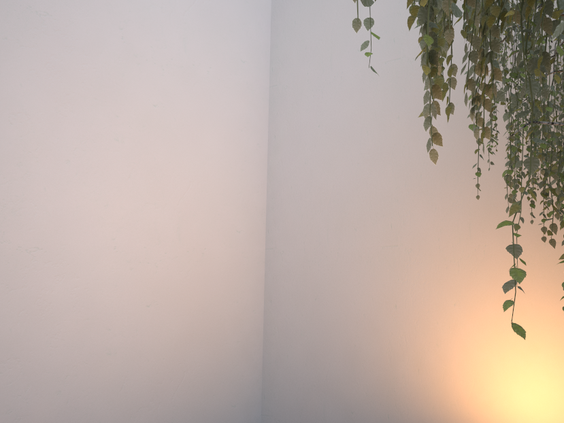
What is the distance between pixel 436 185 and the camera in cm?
247

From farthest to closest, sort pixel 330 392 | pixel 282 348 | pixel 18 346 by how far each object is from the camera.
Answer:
pixel 282 348 → pixel 330 392 → pixel 18 346

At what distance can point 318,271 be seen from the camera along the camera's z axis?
291 centimetres

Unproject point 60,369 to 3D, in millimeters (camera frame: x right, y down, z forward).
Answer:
(-799, 603, 2429)

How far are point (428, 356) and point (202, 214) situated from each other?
1274 mm

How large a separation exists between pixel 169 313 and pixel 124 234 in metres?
0.41

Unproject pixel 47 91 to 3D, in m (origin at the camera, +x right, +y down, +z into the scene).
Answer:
(-0.85, -0.44, 2.46)

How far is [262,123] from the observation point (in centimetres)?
322

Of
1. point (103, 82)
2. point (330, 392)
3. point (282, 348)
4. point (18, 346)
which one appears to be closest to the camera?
point (18, 346)

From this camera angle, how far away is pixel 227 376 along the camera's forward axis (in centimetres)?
297

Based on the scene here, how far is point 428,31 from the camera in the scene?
90 cm

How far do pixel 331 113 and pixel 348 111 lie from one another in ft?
0.35

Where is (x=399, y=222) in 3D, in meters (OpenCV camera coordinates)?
(0.53, 0.05, 2.60)

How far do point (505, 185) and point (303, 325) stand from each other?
127 centimetres

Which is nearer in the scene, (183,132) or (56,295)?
(56,295)

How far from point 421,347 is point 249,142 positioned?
141 centimetres

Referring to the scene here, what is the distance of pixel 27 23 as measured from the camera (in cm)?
243

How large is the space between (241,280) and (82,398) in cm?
89

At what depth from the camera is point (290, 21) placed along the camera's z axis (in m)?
3.19

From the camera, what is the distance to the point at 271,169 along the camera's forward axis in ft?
10.5

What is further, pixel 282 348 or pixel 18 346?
pixel 282 348

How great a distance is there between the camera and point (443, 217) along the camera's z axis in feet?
7.98
